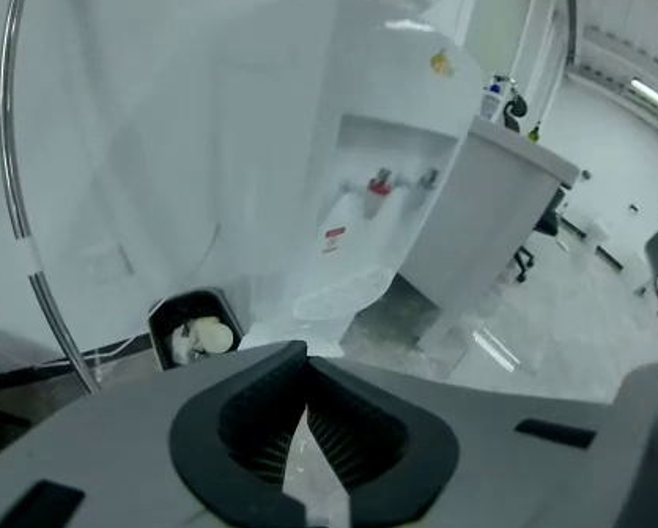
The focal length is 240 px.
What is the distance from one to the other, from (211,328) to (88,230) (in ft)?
1.137

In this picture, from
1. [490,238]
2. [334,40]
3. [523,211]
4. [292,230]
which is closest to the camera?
[334,40]

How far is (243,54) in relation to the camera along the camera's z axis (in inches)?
8.42

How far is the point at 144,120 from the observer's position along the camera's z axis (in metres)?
0.270

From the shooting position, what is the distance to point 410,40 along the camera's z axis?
0.151 m

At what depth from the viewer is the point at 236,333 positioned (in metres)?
0.552

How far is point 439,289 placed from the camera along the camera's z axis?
32.27 inches

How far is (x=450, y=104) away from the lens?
0.795ft

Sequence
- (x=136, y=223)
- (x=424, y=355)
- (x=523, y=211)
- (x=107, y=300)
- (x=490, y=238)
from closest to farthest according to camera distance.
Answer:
(x=136, y=223) → (x=107, y=300) → (x=523, y=211) → (x=490, y=238) → (x=424, y=355)

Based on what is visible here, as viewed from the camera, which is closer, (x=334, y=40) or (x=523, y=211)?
(x=334, y=40)

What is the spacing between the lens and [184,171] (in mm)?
373

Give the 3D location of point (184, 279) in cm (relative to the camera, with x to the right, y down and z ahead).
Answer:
(-36.5, 4.6, 54.3)

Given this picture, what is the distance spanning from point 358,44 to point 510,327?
1.501m

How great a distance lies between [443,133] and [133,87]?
17.76 inches

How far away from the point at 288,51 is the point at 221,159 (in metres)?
0.279

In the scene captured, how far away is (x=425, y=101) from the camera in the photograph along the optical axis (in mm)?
213

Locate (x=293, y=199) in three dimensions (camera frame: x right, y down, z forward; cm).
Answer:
(-3.4, -6.3, 22.3)

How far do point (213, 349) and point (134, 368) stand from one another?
342 millimetres

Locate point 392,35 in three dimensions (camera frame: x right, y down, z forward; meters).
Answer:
(0.056, -0.180, 0.140)

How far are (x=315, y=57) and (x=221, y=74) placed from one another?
0.847ft

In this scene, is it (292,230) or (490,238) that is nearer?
(292,230)

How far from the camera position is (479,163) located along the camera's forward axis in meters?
0.585

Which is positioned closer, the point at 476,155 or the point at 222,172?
the point at 222,172
